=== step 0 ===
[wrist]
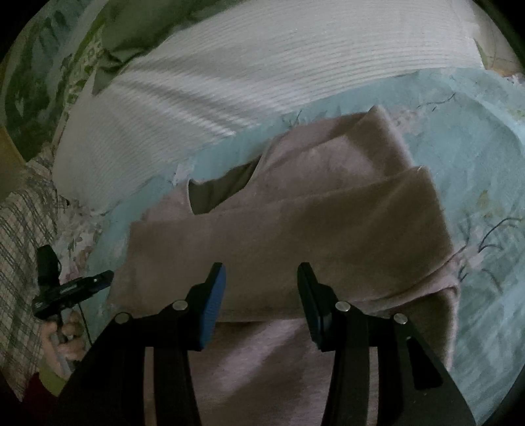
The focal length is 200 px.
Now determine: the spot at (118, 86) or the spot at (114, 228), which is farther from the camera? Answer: The spot at (114, 228).
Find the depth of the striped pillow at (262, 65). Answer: 0.286 meters.
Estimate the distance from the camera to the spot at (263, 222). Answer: 0.186 meters.
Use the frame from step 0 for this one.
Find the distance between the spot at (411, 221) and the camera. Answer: 0.107 meters.
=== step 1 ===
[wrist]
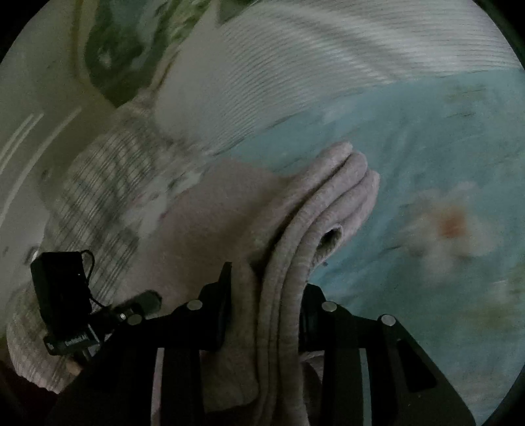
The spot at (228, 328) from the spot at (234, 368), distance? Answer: 0.020 meters.
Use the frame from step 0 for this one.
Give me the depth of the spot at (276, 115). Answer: 0.348 meters.
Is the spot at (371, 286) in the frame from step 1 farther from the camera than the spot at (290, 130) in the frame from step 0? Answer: No.
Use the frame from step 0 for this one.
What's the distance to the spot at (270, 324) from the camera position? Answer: 0.131 meters.
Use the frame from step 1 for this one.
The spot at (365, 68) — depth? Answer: 0.263 meters.
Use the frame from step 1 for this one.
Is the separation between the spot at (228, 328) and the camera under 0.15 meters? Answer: Yes.
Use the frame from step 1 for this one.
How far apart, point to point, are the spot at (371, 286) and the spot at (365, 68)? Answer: 0.370 meters.
